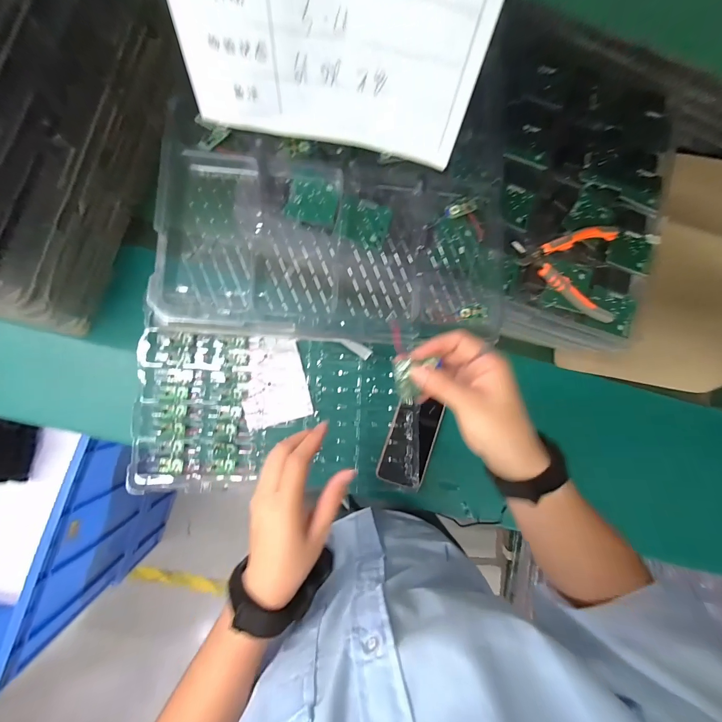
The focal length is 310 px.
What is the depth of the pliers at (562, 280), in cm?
40.6
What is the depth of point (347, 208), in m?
0.358
